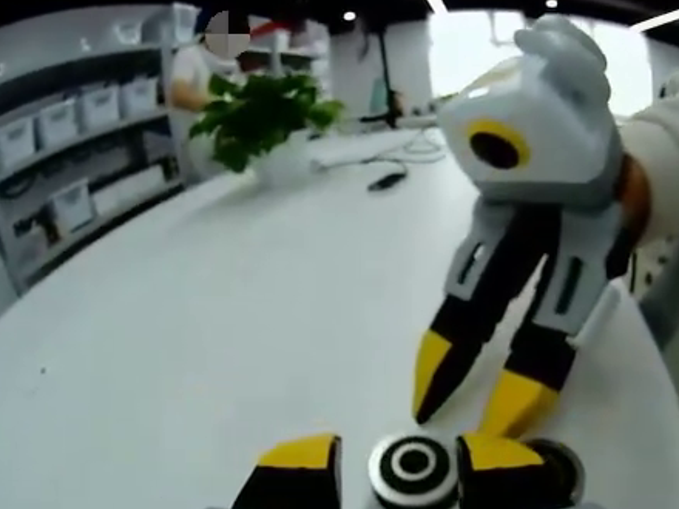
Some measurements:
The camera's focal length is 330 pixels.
(1) Is the spot at (398, 437) nearer to the point the photo was taken from than the spot at (335, 85)?
Solution: Yep
(2) If I'm looking through this camera, how far away is the spot at (496, 181)?
Solution: Measured from the camera, the spot at (496, 181) is 14.2 cm away.
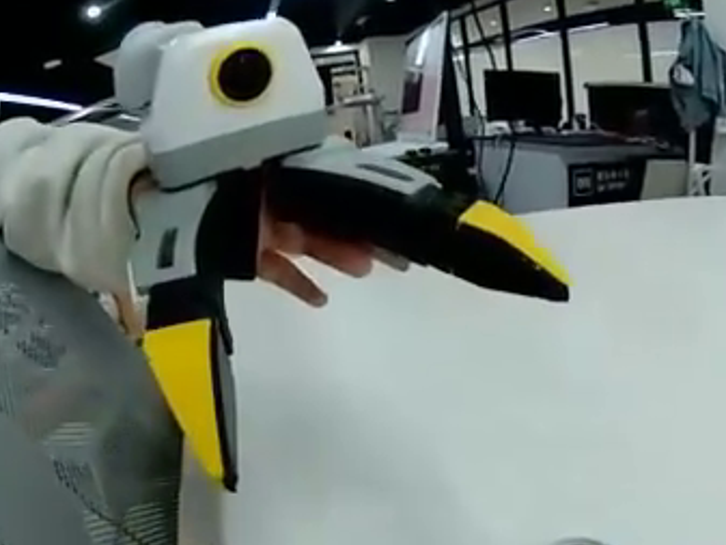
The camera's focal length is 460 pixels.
(3) Is the spot at (352, 347) nearer to the point the photo was taken from than the spot at (412, 85)?
Solution: Yep
(4) If I'm looking through this camera, how far away is the spot at (593, 403)?
Solution: Measured from the camera, the spot at (593, 403) is 24.8 cm away.
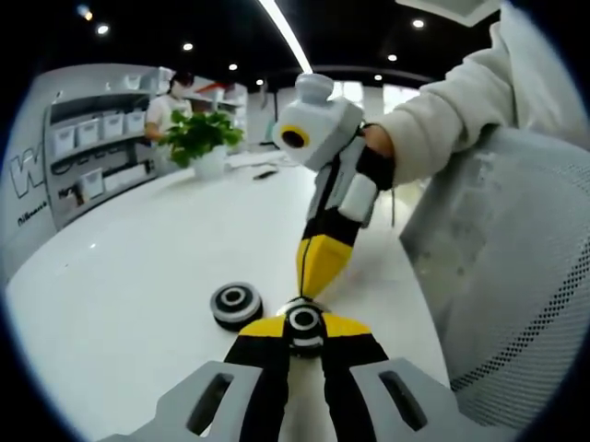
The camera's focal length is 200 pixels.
(5) Is the spot at (229, 116) nearer to the point the photo was taken from than the spot at (316, 219)?
Solution: Nope
(6) If I'm looking through this camera, how far away is the spot at (230, 194)?
Solution: Measured from the camera, the spot at (230, 194) is 47.6 cm away.
